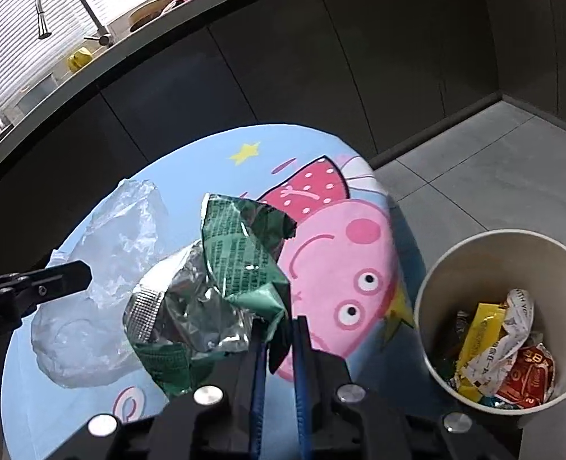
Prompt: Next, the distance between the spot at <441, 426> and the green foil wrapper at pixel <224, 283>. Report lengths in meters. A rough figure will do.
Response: 0.09 m

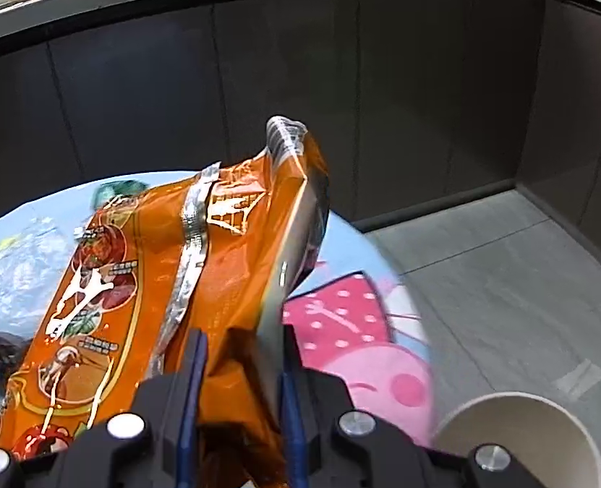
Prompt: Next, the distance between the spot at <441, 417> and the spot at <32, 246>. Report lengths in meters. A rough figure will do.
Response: 0.84 m

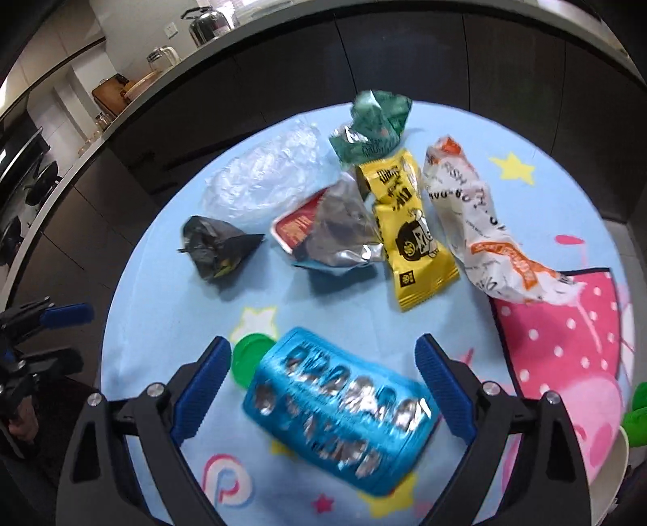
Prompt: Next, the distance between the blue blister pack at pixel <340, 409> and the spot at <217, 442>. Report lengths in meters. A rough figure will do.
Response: 0.09 m

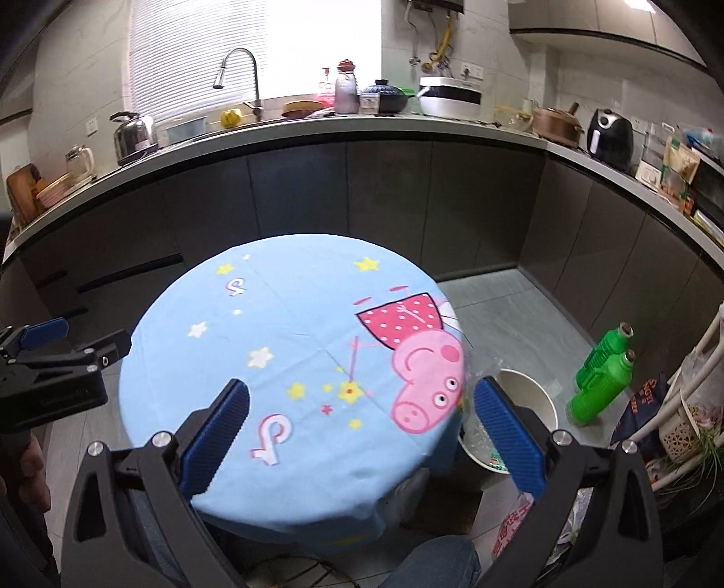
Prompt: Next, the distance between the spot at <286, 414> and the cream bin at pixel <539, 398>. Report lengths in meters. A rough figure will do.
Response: 0.42 m

